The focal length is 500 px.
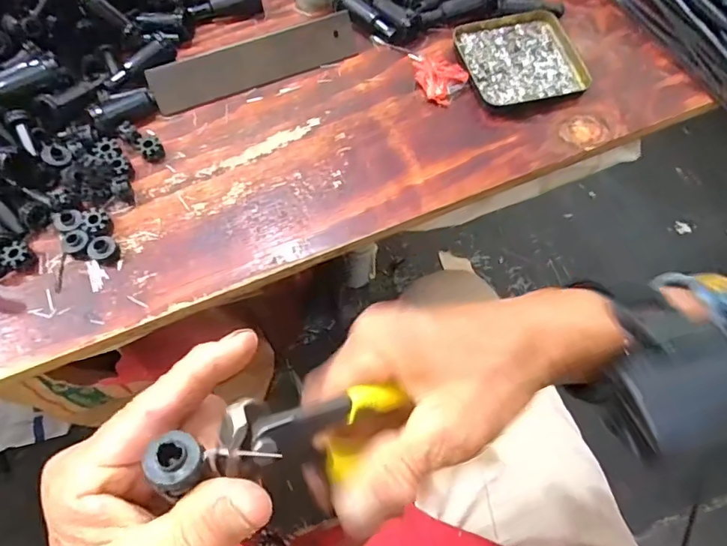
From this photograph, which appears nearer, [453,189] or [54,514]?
[54,514]

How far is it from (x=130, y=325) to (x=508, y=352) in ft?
0.83

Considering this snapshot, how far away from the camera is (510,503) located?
0.41 metres

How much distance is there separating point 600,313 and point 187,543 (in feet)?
0.61

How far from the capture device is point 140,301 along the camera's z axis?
34.4 cm

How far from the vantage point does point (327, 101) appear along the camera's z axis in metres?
0.42

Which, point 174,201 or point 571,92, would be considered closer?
point 174,201

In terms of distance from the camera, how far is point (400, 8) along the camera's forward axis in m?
0.44

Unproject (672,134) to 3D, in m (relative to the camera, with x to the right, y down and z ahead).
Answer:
(0.690, -0.309, 1.113)

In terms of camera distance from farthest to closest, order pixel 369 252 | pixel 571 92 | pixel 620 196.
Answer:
pixel 620 196, pixel 369 252, pixel 571 92

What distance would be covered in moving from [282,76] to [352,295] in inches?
29.36

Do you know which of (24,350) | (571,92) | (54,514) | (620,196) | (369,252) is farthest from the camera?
(620,196)

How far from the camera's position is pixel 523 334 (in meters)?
0.21

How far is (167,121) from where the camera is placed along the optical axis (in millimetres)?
408

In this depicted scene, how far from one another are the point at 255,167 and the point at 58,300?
0.550 feet

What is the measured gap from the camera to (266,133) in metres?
0.41

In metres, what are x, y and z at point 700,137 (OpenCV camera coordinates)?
(0.727, -0.292, 1.077)

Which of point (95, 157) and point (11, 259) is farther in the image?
point (95, 157)

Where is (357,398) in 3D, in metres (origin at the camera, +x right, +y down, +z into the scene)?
(-0.003, 0.053, 0.212)

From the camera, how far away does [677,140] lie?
43.64 inches

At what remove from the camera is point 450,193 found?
1.259 ft

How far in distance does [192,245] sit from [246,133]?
10.8 cm

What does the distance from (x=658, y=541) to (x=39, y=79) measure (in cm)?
113.2
